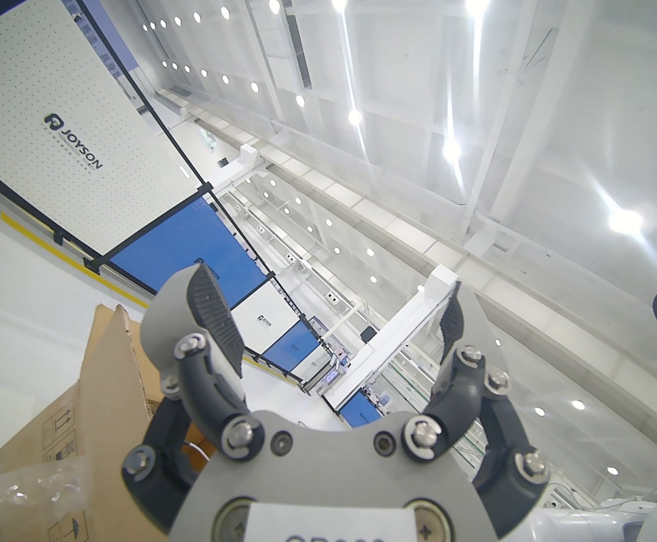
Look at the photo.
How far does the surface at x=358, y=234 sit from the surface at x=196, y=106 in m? Just about 12.21 meters.
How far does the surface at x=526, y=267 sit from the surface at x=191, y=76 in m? Just about 19.29 meters.
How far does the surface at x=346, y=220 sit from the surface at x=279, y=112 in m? Just about 5.90 meters.
